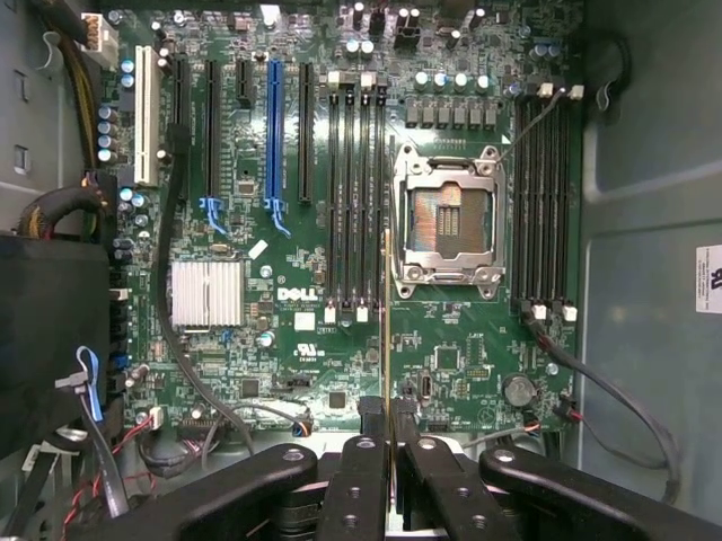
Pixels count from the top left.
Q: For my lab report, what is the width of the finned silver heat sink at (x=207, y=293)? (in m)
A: 0.047 m
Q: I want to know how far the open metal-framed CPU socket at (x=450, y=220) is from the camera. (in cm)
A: 29.8 cm
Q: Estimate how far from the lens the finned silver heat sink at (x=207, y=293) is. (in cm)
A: 29.2 cm
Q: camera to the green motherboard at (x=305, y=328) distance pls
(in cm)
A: 29.9 cm
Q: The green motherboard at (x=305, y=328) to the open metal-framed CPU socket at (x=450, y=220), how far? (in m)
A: 0.122 m
